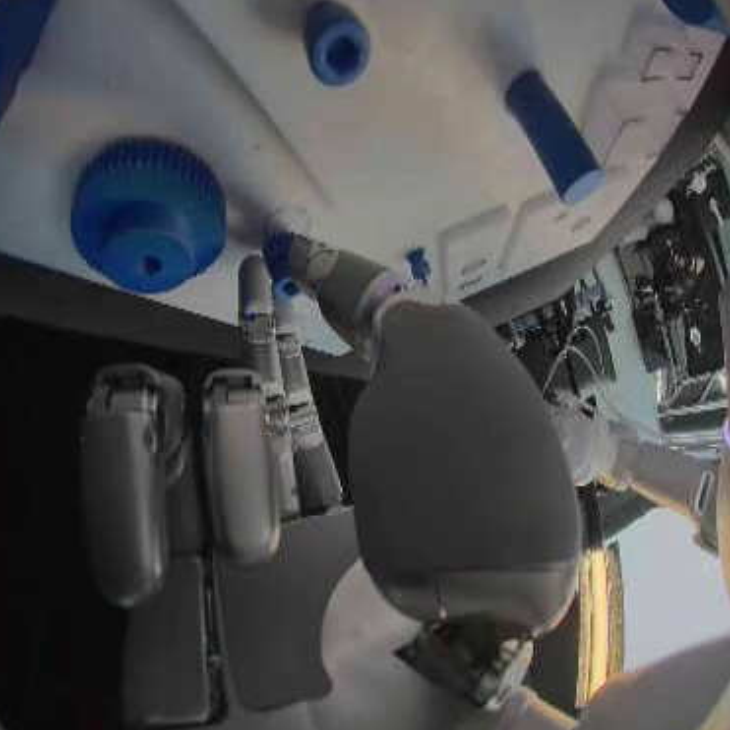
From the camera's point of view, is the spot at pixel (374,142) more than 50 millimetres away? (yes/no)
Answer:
Yes.
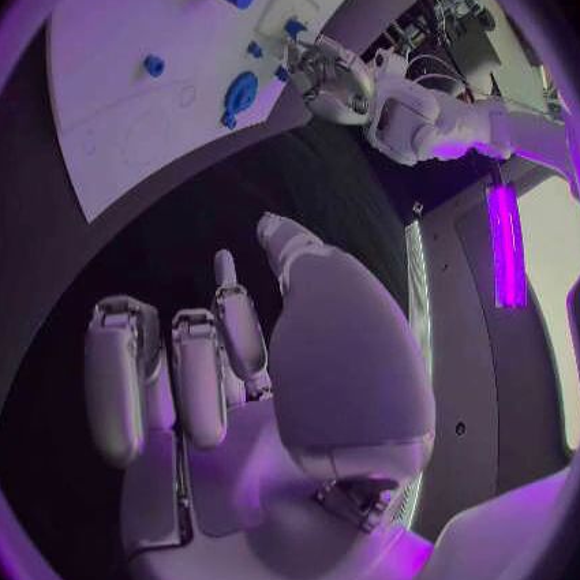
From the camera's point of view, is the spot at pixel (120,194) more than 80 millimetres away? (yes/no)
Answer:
Yes.
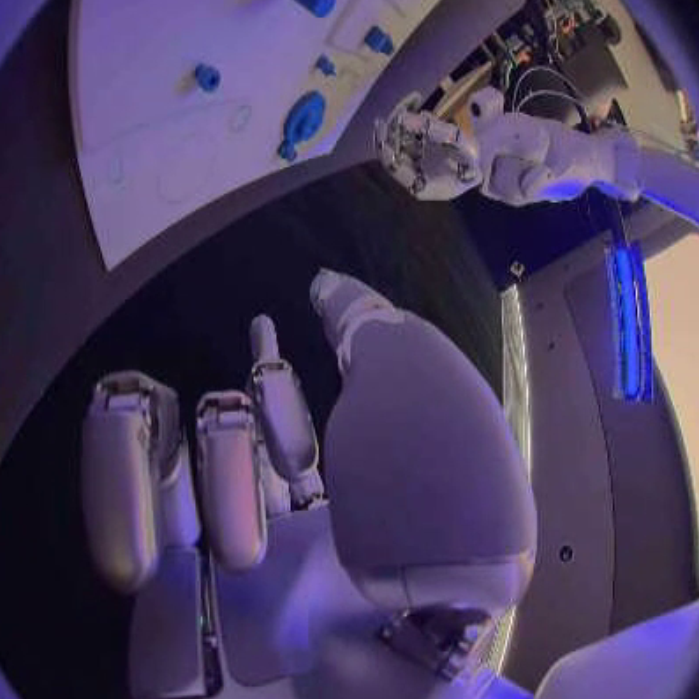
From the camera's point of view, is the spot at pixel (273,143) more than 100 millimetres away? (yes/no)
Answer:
Yes.
